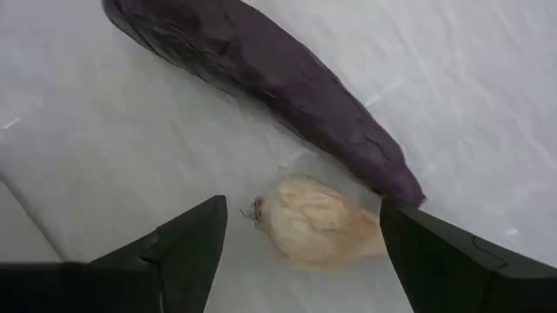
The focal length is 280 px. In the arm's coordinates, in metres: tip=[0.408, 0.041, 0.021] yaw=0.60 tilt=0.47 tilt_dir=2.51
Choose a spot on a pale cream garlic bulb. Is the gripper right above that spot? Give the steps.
Pale cream garlic bulb: at (324, 233)
Spot straight below the gripper: (309, 203)
Offset right in the picture ≈ 0.006 m
Offset up in the picture ≈ -0.013 m
Picture right, in the arm's axes = (cos(yaw), sin(yaw)) = (cos(0.60), sin(0.60)) = (0.825, 0.565)
Picture up, in the arm's axes = (-sin(yaw), cos(yaw)) = (-0.565, 0.825)
Move = offset right × picture right + offset up × picture up = 0.006 × (0.825, 0.565) + (-0.013) × (-0.565, 0.825) = (0.012, -0.007) m
Goal = tip + move = (0.408, 0.041) + (0.012, -0.007) = (0.420, 0.034) m
Length of the move = √(0.012² + (-0.007)²) = 0.014 m
Lined up (within 0.02 m)? 0.014 < 0.02, so yes
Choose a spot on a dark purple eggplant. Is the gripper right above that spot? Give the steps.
Dark purple eggplant: at (213, 36)
Spot straight below the gripper: (309, 203)
Offset right in the picture ≈ -0.035 m
Offset up in the picture ≈ 0.066 m
Picture right, in the arm's axes = (cos(yaw), sin(yaw)) = (cos(0.60), sin(0.60)) = (0.825, 0.565)
Picture up, in the arm's axes = (-sin(yaw), cos(yaw)) = (-0.565, 0.825)
Move = offset right × picture right + offset up × picture up = -0.035 × (0.825, 0.565) + 0.066 × (-0.565, 0.825) = (-0.066, 0.035) m
Goal = tip + move = (0.408, 0.041) + (-0.066, 0.035) = (0.342, 0.076) m
Length of the move = √((-0.066)² + 0.035²) = 0.075 m
Lined up (within 0.02 m)? 0.075 ≥ 0.02, so no
